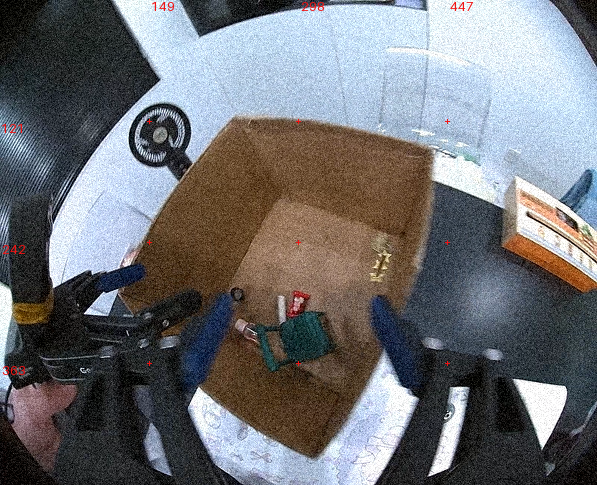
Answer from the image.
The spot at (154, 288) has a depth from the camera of 258 millimetres.
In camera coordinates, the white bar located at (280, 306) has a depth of 357 millimetres.
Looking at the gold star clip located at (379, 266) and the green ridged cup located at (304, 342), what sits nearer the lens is the green ridged cup.
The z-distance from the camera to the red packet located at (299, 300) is 355 millimetres.
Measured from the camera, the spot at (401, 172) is 250 millimetres away.
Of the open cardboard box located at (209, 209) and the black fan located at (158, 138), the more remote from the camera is the black fan.
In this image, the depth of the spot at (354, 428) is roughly 263 millimetres.
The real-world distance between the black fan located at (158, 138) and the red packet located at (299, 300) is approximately 686 millimetres.
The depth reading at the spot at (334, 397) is 263 millimetres.
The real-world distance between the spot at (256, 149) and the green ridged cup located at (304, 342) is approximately 300 millimetres.
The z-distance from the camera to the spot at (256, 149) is 351 millimetres.
